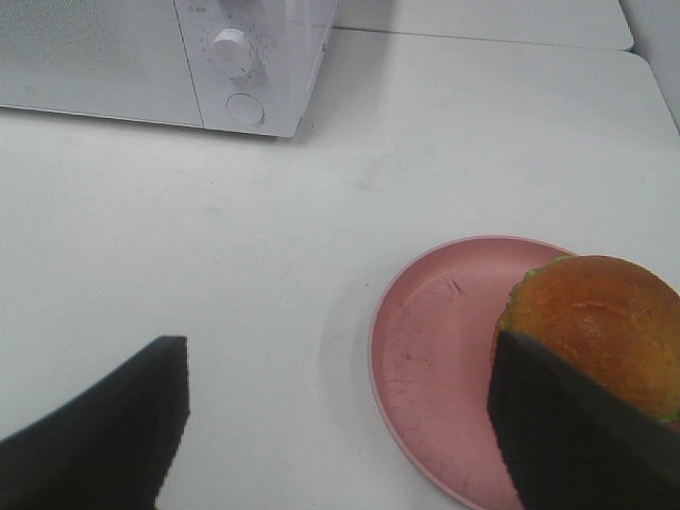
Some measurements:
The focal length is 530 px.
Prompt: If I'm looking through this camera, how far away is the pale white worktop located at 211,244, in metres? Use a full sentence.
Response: The distance between the lens and the pale white worktop located at 211,244 is 0.454 metres.

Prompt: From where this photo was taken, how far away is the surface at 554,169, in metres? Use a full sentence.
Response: The estimated depth of the surface at 554,169 from the camera is 0.522 metres.

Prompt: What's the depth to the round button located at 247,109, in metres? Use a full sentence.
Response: As far as I can tell, the round button located at 247,109 is 0.503 metres from the camera.

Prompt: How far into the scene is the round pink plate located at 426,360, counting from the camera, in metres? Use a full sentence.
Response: From the viewpoint of this photo, the round pink plate located at 426,360 is 0.380 metres away.

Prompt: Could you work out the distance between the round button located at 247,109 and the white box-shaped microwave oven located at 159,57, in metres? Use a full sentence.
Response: Measured point to point, the round button located at 247,109 and the white box-shaped microwave oven located at 159,57 are 0.087 metres apart.

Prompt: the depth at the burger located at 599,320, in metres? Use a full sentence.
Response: The photo places the burger located at 599,320 at a depth of 0.283 metres.

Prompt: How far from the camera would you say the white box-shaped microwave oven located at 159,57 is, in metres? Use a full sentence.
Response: Looking through the camera, the white box-shaped microwave oven located at 159,57 is about 0.475 metres away.

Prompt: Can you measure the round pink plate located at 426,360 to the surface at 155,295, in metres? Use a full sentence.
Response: Measured point to point, the round pink plate located at 426,360 and the surface at 155,295 are 0.215 metres apart.

